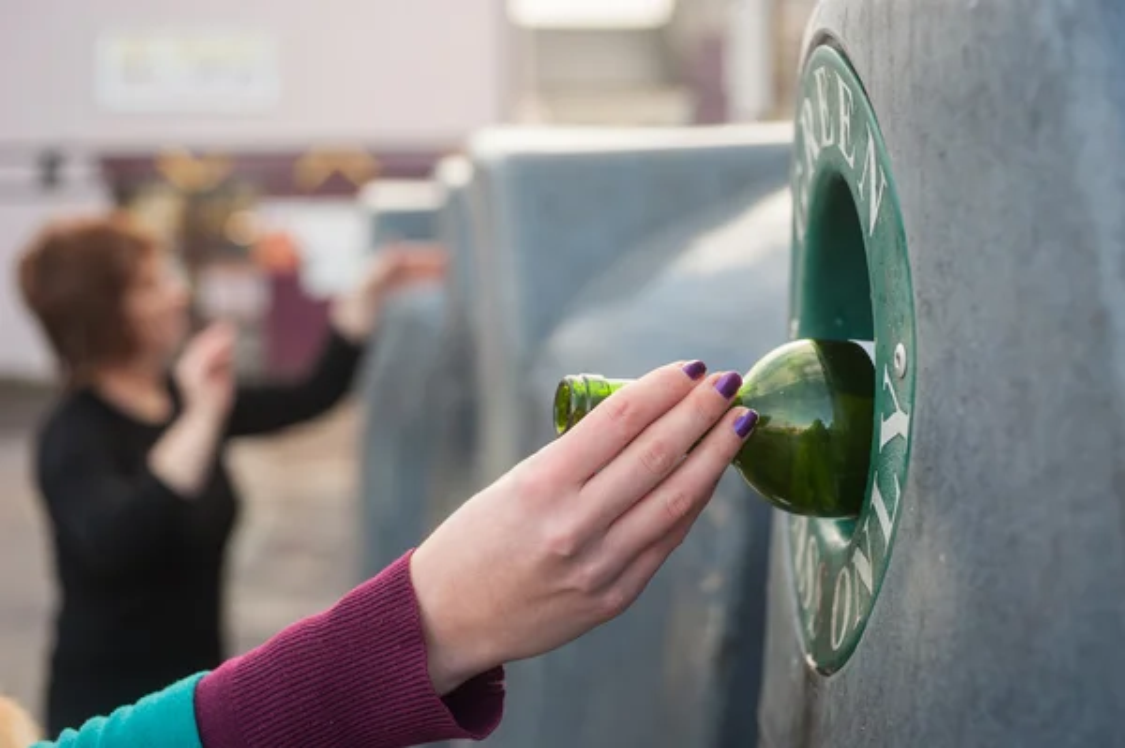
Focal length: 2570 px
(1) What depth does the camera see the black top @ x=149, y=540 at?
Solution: 3.89 m
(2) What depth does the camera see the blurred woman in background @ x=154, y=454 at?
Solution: 4.02 m
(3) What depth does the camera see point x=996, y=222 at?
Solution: 1.90 m
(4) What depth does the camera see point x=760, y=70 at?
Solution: 4.82 m
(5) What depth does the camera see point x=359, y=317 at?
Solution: 5.16 m
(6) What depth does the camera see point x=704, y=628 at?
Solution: 2.74 m
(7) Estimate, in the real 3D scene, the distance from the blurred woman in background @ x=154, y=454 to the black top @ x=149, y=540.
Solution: 0.18 m
